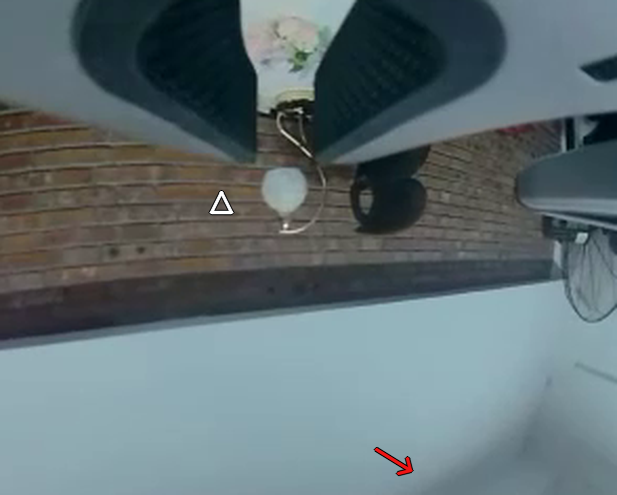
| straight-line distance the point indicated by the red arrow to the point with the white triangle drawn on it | 69 inches |
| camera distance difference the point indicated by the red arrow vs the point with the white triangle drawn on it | 19 inches |
